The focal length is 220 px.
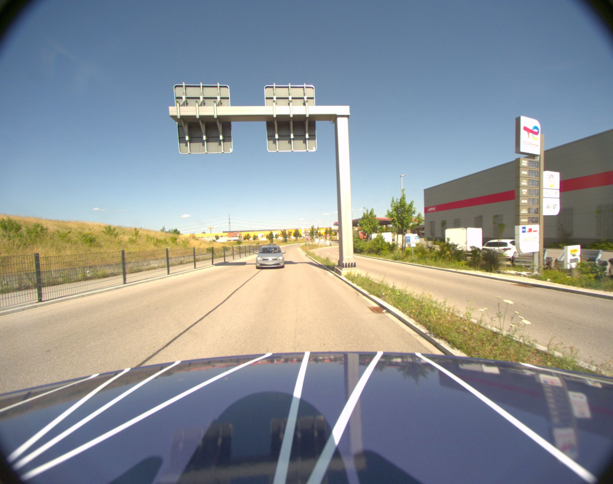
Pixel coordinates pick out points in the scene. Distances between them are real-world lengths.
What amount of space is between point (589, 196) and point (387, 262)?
17849 mm

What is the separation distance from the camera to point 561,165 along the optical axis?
61.7 feet

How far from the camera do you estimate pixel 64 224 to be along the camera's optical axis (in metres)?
22.1

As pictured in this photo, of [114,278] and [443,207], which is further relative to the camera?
[443,207]

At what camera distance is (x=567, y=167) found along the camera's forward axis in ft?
60.5

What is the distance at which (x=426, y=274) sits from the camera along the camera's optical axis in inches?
400

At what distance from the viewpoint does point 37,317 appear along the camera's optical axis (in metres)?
5.21

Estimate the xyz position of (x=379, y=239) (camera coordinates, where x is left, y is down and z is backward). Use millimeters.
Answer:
(-8343, -607, -24831)

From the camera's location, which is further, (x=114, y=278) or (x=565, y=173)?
(x=565, y=173)

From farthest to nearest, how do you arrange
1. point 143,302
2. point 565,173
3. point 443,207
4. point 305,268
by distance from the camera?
point 443,207 → point 565,173 → point 305,268 → point 143,302

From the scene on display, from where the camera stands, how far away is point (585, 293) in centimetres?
629

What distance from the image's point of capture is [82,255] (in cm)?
1581

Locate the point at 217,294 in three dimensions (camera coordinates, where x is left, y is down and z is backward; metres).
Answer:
(3.04, 1.69, -7.28)

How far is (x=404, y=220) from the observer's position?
1753 cm

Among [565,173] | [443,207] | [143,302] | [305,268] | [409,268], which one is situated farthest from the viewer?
[443,207]

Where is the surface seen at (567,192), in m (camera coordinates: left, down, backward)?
(-22.32, -4.46, -18.46)

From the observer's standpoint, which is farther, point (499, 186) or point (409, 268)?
point (499, 186)

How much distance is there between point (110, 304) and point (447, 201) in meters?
37.5

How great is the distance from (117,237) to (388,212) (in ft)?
92.8

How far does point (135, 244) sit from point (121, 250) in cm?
293

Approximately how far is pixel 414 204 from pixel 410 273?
818 cm

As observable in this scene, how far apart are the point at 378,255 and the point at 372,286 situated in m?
14.4

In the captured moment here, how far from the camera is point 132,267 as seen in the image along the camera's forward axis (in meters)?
14.2
